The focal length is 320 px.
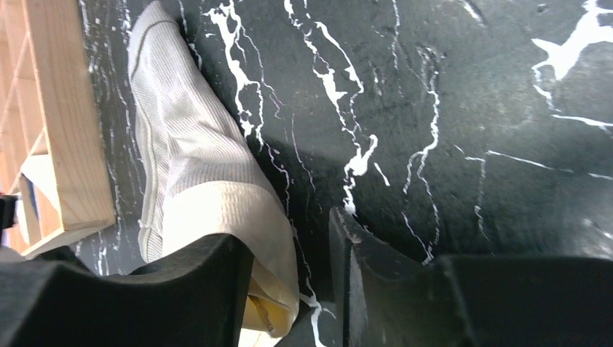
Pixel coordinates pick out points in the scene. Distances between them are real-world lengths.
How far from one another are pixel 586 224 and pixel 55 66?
0.461 m

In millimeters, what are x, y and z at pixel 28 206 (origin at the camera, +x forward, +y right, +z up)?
(463, -412, -50)

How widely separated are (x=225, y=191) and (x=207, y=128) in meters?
0.069

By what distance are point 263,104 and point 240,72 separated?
1.16 inches

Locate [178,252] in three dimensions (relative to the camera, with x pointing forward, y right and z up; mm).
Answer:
(91, -37, -23)

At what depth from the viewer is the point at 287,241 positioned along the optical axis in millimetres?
150

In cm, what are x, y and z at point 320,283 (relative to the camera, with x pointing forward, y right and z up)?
(16.4, 0.7, -5.7)

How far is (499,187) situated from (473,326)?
0.296 feet

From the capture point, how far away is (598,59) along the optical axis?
90 mm

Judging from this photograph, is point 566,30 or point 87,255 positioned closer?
point 566,30

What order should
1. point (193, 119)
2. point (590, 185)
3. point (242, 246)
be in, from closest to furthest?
1. point (590, 185)
2. point (242, 246)
3. point (193, 119)

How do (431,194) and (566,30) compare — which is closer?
(566,30)

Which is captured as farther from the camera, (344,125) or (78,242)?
(78,242)

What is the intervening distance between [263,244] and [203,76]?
0.142 m

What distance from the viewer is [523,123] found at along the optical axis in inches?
4.03

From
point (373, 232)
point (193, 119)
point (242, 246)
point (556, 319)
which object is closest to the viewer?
point (556, 319)

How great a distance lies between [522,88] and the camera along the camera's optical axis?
102mm

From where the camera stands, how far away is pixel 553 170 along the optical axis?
98mm

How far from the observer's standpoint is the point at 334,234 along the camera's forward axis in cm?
13.6

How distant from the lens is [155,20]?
228 millimetres

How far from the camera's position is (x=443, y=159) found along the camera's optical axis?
0.393 feet

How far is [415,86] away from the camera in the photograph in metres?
0.125

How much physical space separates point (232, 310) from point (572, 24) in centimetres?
13.9
